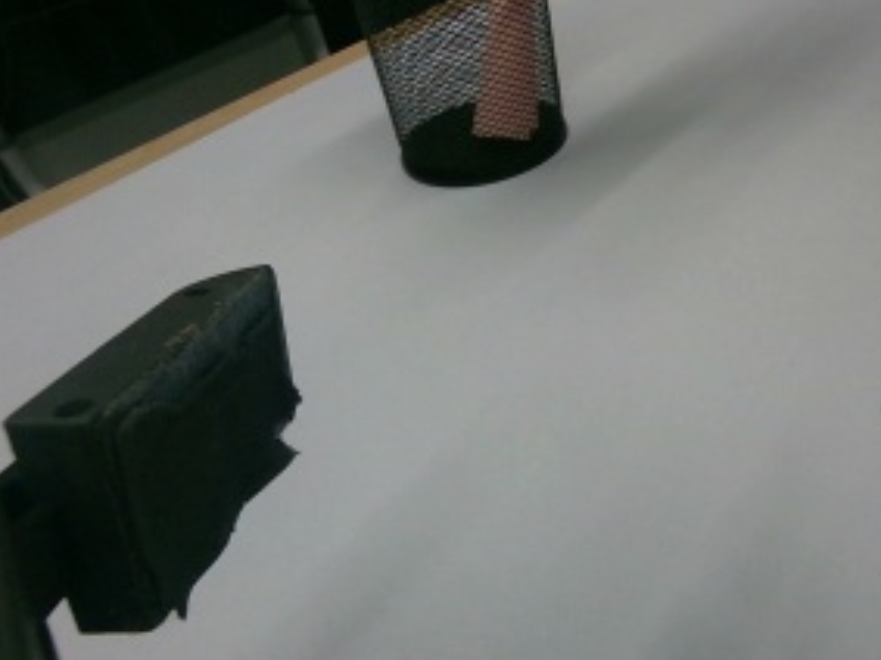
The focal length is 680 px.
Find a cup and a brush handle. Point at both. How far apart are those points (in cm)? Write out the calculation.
Cup: pixel (428, 57), depth ≈ 27.4 cm
Brush handle: pixel (508, 45), depth ≈ 28.0 cm
Difference across the image ≈ 3.3 cm
Depth difference = 28.0 − 27.4 = 0.6 cm
Total distance = √(difference across the image² + depth difference²) = √(3.3² + 0.6²) = 3.4 cm
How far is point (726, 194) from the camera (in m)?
0.276
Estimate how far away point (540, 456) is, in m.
0.186
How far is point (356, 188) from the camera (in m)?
0.331
